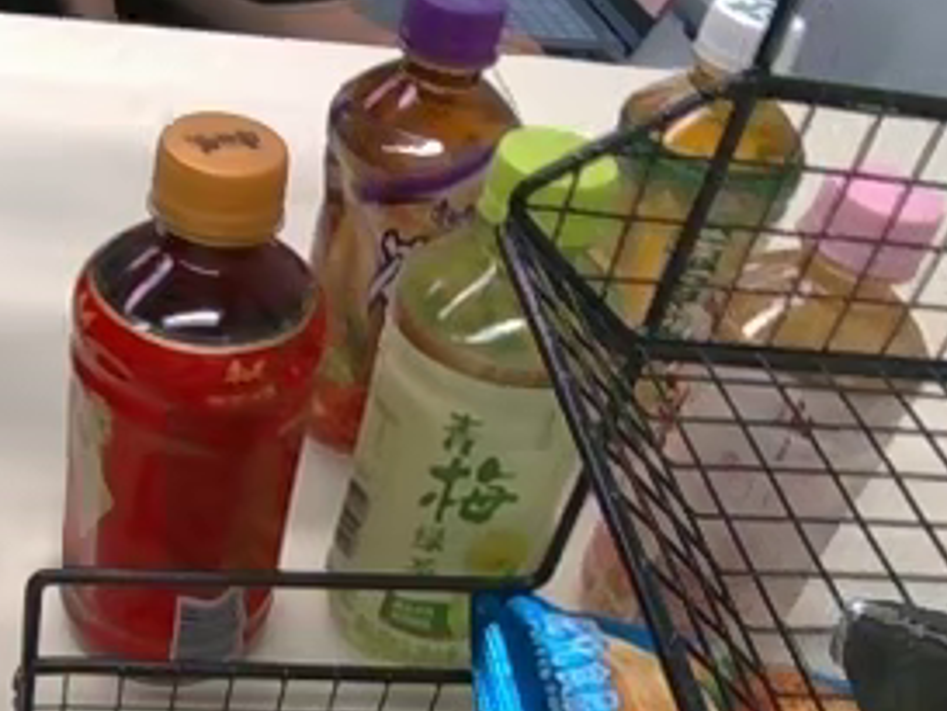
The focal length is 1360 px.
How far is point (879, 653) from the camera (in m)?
0.100
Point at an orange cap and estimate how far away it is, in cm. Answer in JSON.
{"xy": [220, 164], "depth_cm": 28.8}
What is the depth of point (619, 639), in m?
0.292
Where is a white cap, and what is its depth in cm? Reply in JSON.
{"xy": [726, 26], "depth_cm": 40.2}
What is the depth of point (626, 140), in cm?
22.8
